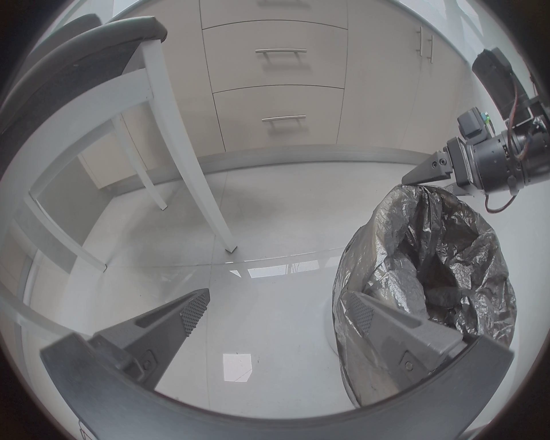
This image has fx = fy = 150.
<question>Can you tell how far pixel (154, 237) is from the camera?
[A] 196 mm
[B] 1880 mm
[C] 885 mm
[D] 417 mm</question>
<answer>[D] 417 mm</answer>
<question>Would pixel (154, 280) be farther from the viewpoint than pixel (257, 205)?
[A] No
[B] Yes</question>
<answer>[A] No</answer>
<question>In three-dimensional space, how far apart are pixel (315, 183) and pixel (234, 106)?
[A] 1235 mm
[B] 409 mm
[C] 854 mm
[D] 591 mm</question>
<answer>[B] 409 mm</answer>
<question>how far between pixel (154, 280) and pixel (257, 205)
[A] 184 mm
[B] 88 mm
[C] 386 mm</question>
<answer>[C] 386 mm</answer>
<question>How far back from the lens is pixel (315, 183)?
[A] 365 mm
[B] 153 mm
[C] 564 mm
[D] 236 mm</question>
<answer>[C] 564 mm</answer>
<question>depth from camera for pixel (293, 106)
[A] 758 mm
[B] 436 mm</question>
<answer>[B] 436 mm</answer>
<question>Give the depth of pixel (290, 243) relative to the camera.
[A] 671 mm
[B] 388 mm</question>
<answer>[B] 388 mm</answer>
